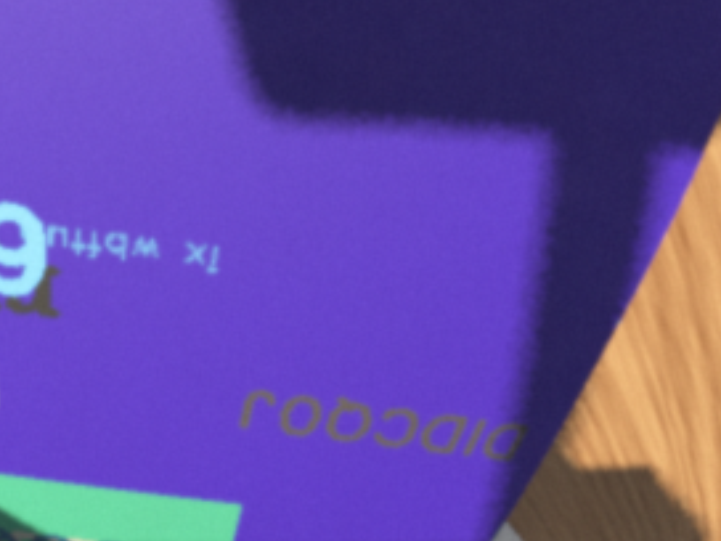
- Please identify which of pixel x=35, y=221 and pixel x=401, y=460 is nearest the camera.
[A] pixel x=401, y=460
[B] pixel x=35, y=221
- [B]
- What is the distance between the camera and the book at pixel x=170, y=194?
[A] 39.0 centimeters
[B] 9.3 centimeters
[C] 15.0 centimeters
[D] 24.2 centimeters
- [B]
- In this picture, how far from the camera is pixel x=351, y=354?
[A] 6.5 centimeters
[B] 3.8 centimeters
[C] 11.0 centimeters
[D] 18.7 centimeters
- [C]
- Which is nearer in depth, pixel x=425, y=364 or pixel x=412, y=125?
[A] pixel x=425, y=364
[B] pixel x=412, y=125
- [B]
- Compute the depth of pixel x=41, y=505 in camera coordinates.
[A] 27.0 centimeters
[B] 130.2 centimeters
[C] 59.3 centimeters
[D] 12.3 centimeters
- [D]
- What is the distance between pixel x=41, y=505 and the book at pixel x=170, y=194, measured point to point?
[A] 6.5 centimeters
[B] 24.3 centimeters
[C] 12.6 centimeters
- [A]
